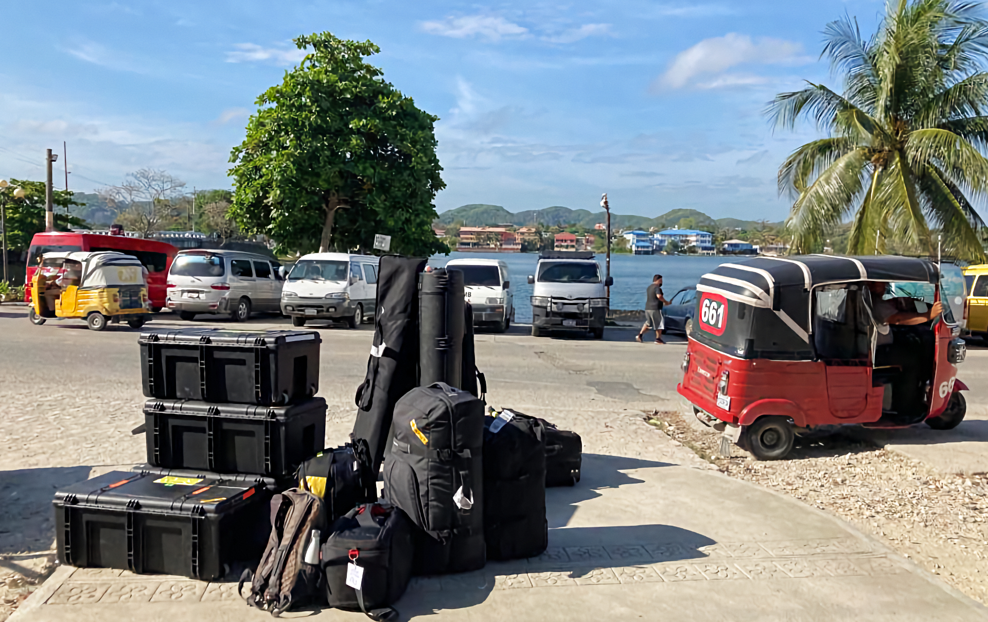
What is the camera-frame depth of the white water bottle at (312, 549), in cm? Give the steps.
Edges: (317, 529), (311, 564)
Actual size across the line of sight ≈ 18.5 cm
Apparent size = √((317 − 311)² + (564 − 529)²) = 36 px
Focal length ≈ 750 px
Depth = focal length × actual size ÷ apparent size = 750 × 18.5 ÷ 36 = 385.4 cm
